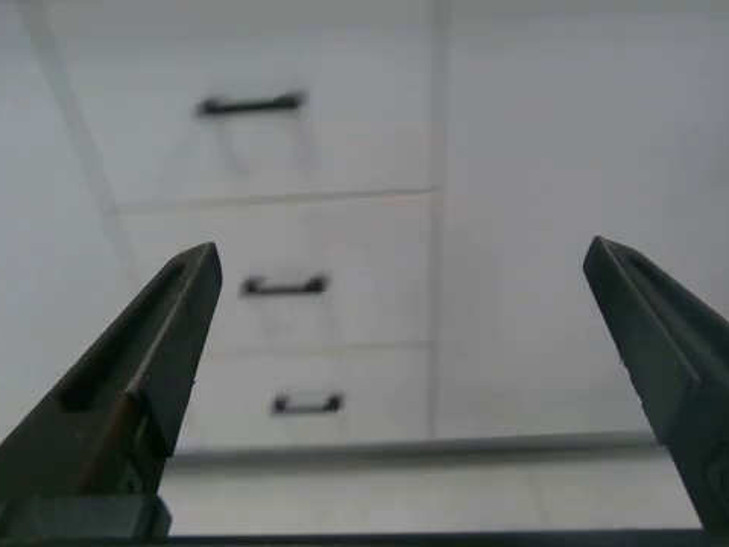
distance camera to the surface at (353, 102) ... 50.0 cm
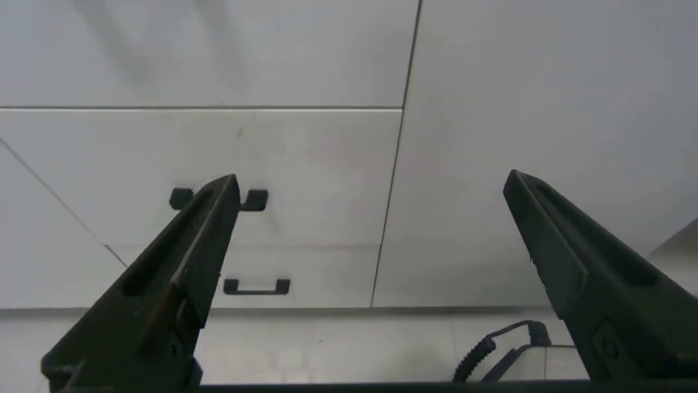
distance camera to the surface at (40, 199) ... 39.1 cm
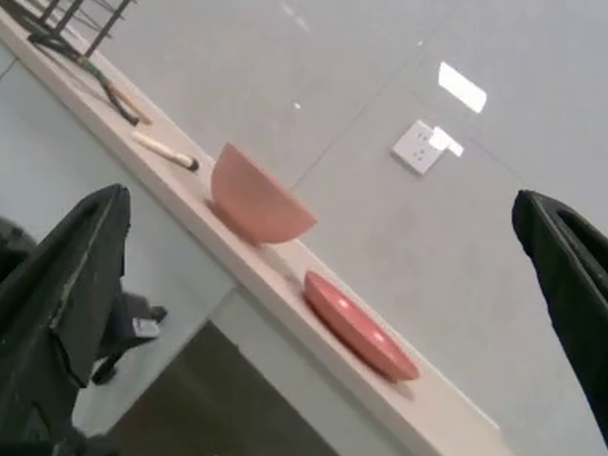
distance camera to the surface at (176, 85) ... 119.4 cm
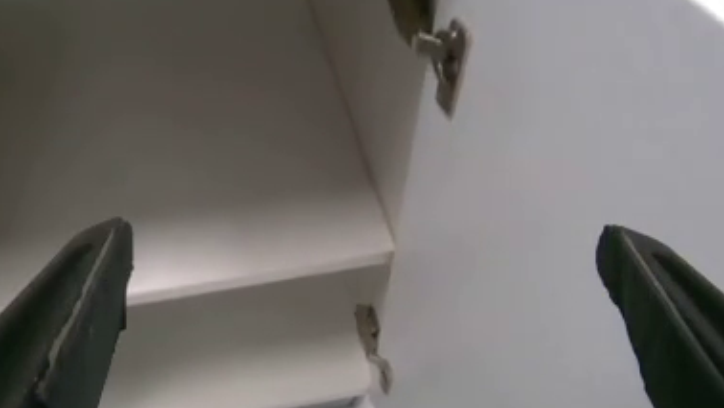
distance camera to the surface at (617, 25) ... 25.6 cm
